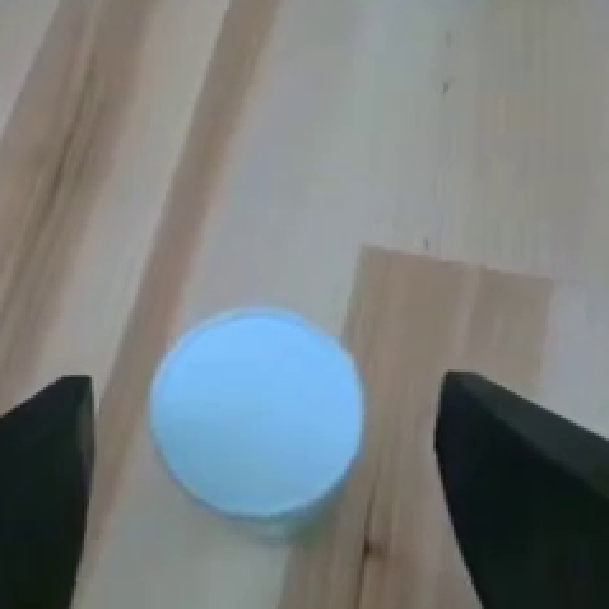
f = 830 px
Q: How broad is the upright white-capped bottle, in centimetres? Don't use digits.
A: three centimetres
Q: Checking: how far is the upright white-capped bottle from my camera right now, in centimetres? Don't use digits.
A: ten centimetres
